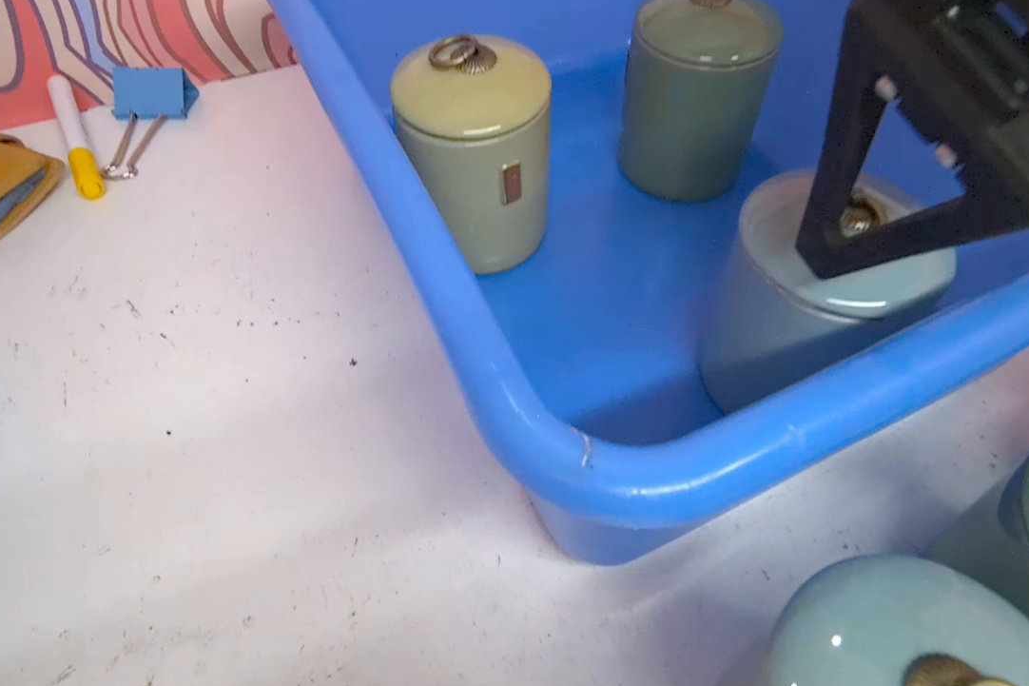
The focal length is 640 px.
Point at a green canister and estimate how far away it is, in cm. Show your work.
Pixel: (699, 89)
Edge pixels: (626, 66), (761, 109)
Span in the image = √((761 - 626)² + (109 - 66)²) = 142 px
Actual span ≈ 7.8 cm
Distance = focal length × actual span / span in the image = 640 × 7.8 / 142 = 35.2 cm
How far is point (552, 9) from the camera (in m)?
0.45
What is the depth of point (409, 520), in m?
0.28
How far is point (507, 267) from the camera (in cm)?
35.8
